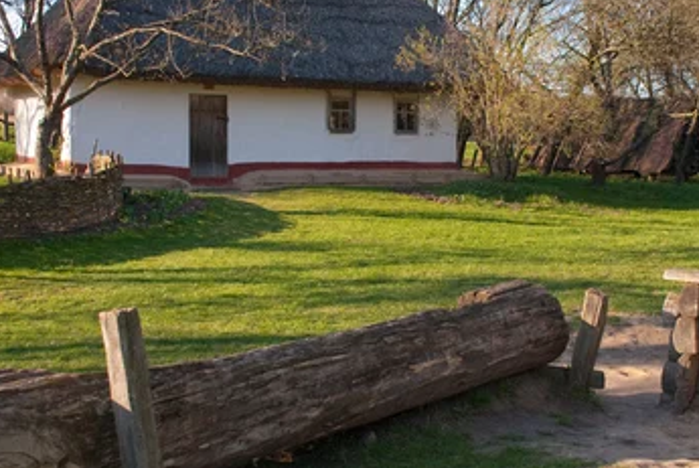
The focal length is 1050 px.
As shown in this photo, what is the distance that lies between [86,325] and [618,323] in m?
5.04

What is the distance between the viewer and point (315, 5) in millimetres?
27117

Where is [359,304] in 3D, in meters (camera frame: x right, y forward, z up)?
(0.11, 10.75, -0.73)

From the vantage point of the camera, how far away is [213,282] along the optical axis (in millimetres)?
12139

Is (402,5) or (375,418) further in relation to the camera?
(402,5)

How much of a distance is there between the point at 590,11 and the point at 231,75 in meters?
10.4

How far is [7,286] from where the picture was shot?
11837mm

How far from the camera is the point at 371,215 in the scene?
19.4 metres

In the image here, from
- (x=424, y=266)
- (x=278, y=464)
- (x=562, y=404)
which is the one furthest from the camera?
(x=424, y=266)

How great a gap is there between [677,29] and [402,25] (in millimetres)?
7562

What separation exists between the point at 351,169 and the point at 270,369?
21.2 metres

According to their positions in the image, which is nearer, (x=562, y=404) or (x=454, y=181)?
(x=562, y=404)

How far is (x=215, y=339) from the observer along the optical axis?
918 cm

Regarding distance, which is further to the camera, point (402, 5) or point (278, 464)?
point (402, 5)

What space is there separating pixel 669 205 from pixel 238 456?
70.7 ft

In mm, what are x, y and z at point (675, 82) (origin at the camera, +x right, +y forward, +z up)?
(10337, 32676, 4822)

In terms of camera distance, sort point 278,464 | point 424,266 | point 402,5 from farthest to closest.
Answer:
1. point 402,5
2. point 424,266
3. point 278,464

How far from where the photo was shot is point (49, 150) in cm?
1872

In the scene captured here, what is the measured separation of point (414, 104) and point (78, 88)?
8479mm

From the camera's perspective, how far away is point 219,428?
17.2ft

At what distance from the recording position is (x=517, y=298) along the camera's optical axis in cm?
740

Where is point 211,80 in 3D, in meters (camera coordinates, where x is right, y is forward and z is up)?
(-3.12, 24.09, 3.50)

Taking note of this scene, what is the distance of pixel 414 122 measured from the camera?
27.5 m
